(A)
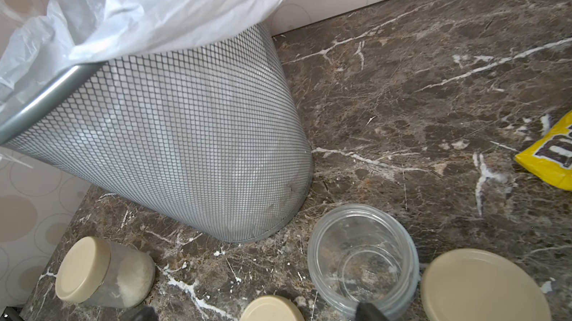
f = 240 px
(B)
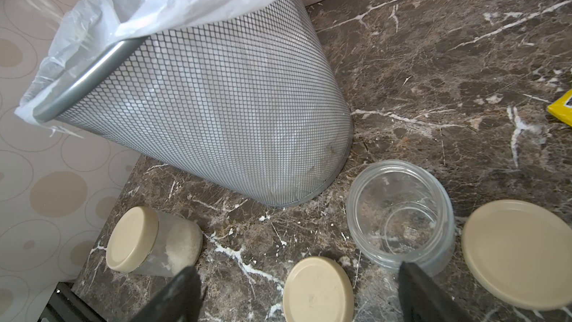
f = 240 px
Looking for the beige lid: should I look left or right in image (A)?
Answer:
left
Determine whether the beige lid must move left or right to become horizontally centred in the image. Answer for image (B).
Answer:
right
